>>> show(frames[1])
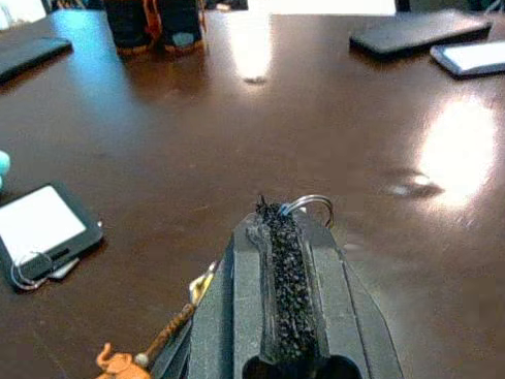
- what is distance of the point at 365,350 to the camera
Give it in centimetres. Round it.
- Approx. 7 cm.
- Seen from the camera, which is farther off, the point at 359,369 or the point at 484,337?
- The point at 484,337.
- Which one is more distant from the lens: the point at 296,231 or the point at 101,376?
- The point at 101,376.
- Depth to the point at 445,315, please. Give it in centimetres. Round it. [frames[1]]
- Approx. 23 cm.
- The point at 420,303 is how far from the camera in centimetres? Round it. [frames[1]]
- Approx. 24 cm.
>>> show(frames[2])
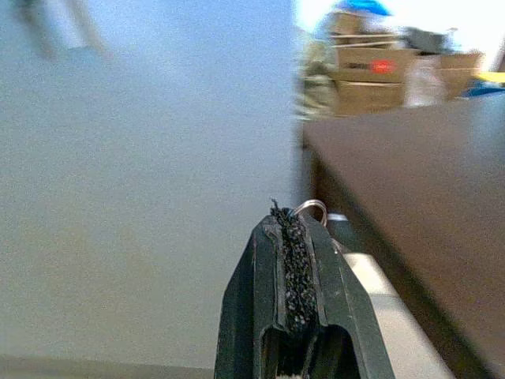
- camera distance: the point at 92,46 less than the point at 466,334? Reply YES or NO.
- NO.
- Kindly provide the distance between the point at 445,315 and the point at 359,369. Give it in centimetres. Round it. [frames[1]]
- Approx. 19 cm.
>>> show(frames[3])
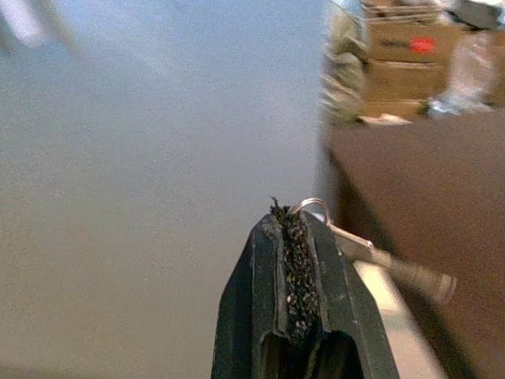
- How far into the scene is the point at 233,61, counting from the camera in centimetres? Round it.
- Approx. 27 cm.
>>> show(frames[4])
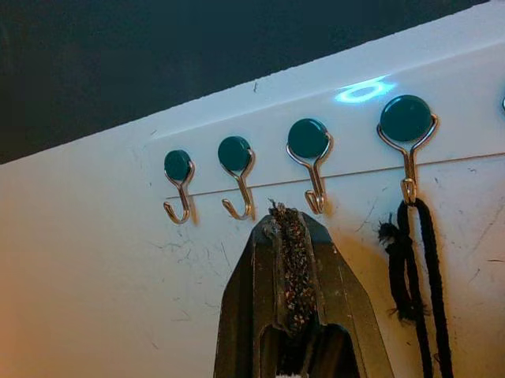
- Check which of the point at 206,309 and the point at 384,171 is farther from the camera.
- The point at 206,309.
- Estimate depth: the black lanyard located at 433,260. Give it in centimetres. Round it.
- Approx. 13 cm.
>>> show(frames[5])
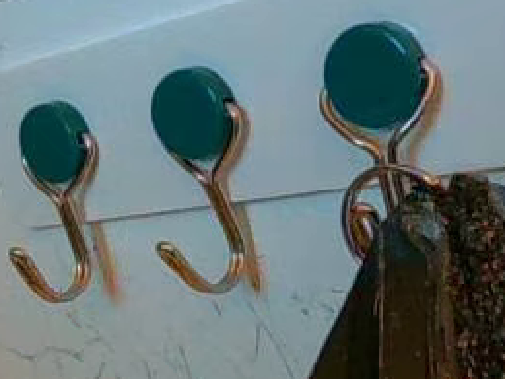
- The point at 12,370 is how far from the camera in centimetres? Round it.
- Approx. 23 cm.
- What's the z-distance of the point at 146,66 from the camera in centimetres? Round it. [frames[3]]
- Approx. 29 cm.
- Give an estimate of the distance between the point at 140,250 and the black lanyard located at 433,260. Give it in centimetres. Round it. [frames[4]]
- Approx. 19 cm.
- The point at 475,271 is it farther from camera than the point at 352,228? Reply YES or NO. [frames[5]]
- NO.
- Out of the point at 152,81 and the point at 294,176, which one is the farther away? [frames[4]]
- The point at 152,81.
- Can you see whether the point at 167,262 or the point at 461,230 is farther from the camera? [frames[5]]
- The point at 167,262.
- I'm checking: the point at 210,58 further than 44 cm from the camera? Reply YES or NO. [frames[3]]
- NO.
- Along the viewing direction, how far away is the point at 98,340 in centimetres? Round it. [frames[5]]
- Approx. 20 cm.
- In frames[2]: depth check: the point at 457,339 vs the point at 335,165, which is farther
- The point at 335,165.
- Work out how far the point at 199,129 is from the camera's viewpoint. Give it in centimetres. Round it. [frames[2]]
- Approx. 39 cm.
